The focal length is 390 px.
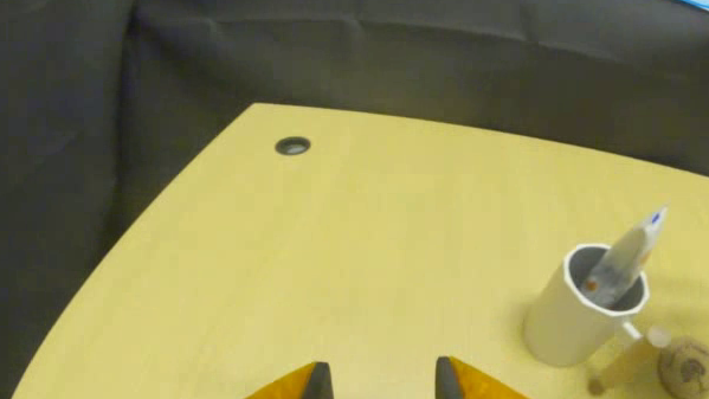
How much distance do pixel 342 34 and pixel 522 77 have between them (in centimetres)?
37.0

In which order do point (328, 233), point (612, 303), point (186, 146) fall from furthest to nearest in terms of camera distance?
point (186, 146) → point (328, 233) → point (612, 303)

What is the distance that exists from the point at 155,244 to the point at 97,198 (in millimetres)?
600

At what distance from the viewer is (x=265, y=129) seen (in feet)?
2.23

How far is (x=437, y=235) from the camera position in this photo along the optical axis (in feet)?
1.50

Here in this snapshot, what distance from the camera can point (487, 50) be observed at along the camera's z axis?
2.113ft

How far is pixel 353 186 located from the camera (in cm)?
53.7

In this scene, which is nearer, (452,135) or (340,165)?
(340,165)

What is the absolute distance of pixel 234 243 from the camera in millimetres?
437

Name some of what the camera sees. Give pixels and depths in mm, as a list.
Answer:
- round brown coaster (687, 368): 252 mm
- toothpaste tube (627, 258): 234 mm
- white cup (573, 319): 264 mm
- yellow desktop (363, 250): 432 mm

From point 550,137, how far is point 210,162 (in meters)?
0.65

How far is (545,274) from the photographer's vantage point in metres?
0.40

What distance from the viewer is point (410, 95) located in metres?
0.73

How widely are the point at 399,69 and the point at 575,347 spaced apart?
2.074ft

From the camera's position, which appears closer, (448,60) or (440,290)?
(440,290)

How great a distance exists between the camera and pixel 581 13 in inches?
21.85

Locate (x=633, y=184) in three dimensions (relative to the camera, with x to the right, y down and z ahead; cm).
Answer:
(51.7, -3.7, 56.6)

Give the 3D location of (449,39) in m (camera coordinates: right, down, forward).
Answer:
(0.176, -0.352, 0.654)
